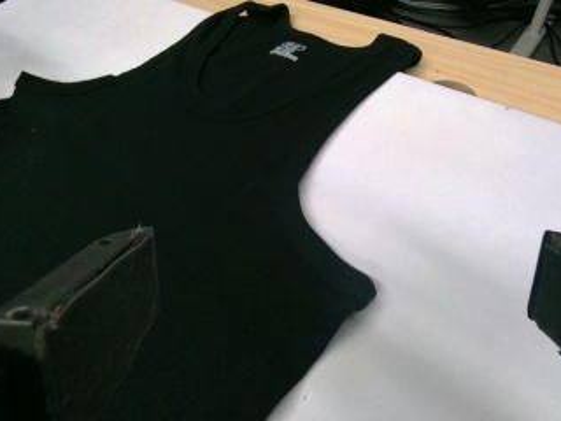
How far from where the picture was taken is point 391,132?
274mm

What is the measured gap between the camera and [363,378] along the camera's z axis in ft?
0.603

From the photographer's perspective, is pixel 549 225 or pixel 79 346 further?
pixel 549 225

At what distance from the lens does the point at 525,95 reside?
304 mm

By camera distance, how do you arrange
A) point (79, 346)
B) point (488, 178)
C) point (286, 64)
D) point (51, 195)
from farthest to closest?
point (286, 64) → point (51, 195) → point (488, 178) → point (79, 346)

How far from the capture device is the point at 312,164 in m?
0.269

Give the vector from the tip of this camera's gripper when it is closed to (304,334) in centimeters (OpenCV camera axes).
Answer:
(-0.3, 5.8, 8.8)

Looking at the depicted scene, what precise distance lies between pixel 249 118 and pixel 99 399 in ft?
0.848

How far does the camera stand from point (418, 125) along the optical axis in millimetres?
273

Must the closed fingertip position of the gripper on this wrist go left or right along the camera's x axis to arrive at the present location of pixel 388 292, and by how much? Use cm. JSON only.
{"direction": "right", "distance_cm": 4.3}

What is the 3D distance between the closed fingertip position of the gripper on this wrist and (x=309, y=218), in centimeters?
13.1

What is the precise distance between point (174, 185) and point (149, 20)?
257 millimetres

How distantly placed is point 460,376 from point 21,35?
55.1 centimetres

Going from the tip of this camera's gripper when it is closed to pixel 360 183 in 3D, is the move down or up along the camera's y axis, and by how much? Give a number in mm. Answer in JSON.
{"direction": "up", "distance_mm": 25}

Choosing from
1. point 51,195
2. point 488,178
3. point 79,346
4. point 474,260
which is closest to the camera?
point 79,346

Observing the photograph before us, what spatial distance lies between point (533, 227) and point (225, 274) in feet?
0.598

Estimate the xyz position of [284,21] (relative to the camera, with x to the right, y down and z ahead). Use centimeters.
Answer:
(0.5, -20.1, 40.6)

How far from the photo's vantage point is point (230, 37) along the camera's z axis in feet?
1.248

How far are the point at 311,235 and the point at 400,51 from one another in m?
0.209

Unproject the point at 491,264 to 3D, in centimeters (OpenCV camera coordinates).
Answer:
(11.8, 3.0, 20.4)

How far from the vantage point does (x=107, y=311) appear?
70 mm

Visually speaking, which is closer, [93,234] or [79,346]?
[79,346]

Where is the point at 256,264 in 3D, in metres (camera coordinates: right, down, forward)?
(-0.014, 0.032, 0.227)

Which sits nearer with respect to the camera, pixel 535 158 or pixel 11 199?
pixel 535 158

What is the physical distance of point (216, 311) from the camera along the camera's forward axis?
215mm

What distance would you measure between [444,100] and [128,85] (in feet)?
0.901

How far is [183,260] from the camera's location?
23.7 centimetres
